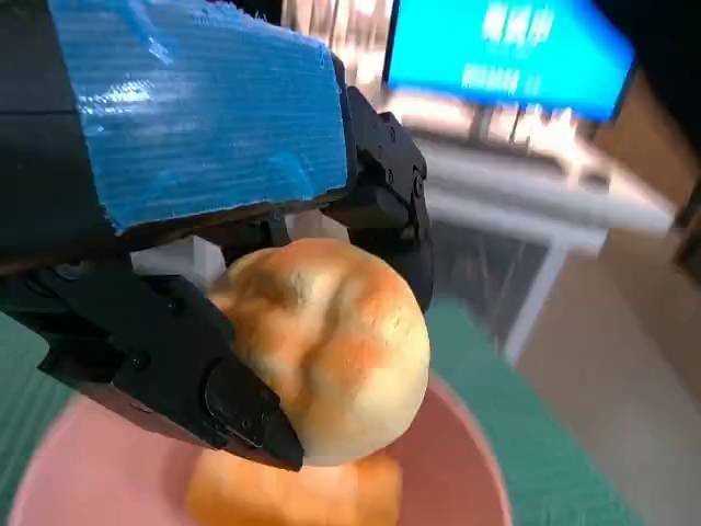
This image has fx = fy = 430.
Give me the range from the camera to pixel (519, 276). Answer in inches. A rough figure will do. 54in
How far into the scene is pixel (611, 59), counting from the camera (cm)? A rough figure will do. 97cm
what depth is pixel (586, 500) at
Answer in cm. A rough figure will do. 30cm
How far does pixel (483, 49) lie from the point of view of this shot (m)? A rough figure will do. 1.02m
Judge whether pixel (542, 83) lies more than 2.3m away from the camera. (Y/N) N
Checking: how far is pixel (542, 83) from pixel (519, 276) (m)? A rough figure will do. 0.60m
